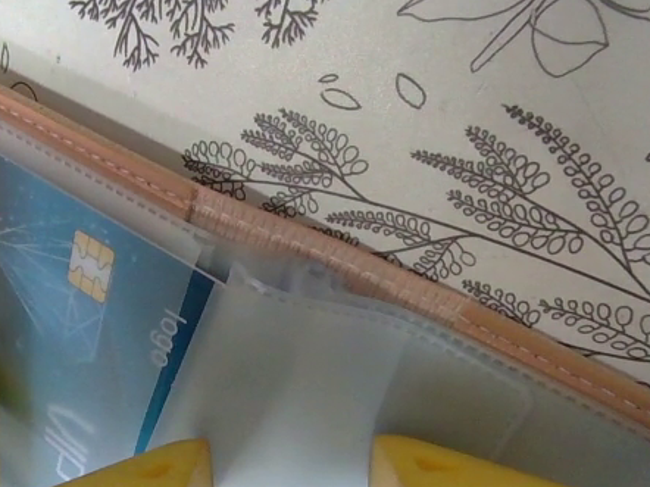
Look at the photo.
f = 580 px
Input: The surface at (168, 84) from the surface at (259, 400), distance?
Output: 5.4 cm
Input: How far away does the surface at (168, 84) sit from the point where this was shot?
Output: 9.3 cm
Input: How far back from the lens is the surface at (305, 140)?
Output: 8.9 cm
